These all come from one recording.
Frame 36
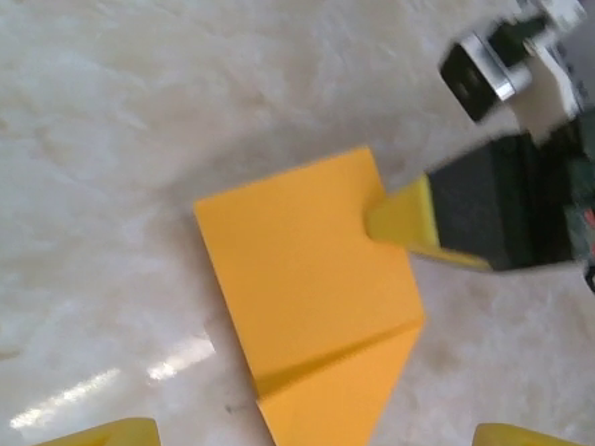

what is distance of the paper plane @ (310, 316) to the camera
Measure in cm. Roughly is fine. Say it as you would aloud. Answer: twenty-five centimetres
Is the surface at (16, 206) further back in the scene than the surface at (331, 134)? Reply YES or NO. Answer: NO
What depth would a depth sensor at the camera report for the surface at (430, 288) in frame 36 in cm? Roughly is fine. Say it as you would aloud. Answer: thirty-seven centimetres
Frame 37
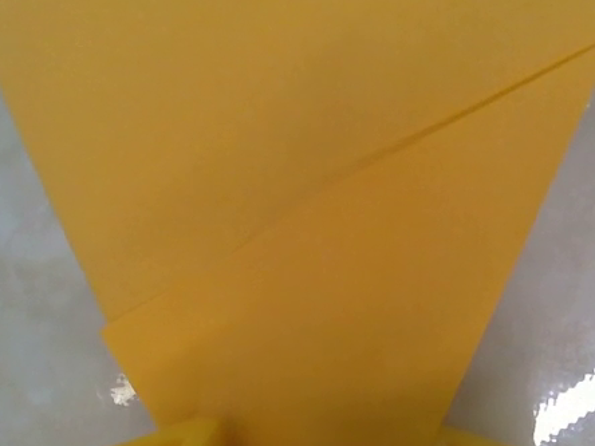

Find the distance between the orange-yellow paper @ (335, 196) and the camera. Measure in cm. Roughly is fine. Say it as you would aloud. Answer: eight centimetres
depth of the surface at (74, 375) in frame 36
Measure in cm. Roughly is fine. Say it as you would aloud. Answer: twenty-four centimetres
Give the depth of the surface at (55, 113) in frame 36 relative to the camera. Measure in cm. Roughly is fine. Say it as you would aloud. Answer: twenty-eight centimetres
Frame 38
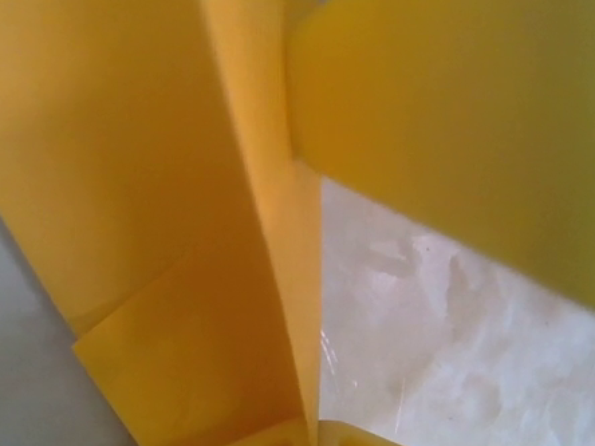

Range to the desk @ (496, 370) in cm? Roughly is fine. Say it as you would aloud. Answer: thirteen centimetres
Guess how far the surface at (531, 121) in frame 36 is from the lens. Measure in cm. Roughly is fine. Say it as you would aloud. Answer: twenty-four centimetres
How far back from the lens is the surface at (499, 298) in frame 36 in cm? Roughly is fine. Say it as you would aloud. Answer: forty-one centimetres
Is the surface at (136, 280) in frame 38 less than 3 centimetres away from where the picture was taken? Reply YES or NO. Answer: NO
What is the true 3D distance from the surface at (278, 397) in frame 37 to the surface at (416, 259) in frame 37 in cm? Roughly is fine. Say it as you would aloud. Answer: three centimetres
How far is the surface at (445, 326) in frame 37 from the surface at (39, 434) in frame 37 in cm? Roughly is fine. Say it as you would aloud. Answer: eight centimetres
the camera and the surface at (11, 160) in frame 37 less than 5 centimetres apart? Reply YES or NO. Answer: NO
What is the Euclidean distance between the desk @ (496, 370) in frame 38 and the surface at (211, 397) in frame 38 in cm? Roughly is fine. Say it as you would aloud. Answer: eight centimetres
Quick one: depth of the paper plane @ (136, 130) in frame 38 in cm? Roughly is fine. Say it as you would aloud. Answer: eight centimetres
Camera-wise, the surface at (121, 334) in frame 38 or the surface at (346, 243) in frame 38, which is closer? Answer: the surface at (121, 334) in frame 38
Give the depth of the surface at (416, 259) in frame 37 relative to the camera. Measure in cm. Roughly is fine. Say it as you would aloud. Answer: eight centimetres
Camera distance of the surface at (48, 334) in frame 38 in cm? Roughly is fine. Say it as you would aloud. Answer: seven centimetres
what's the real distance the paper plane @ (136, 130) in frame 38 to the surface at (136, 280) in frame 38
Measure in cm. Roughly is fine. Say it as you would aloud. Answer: two centimetres
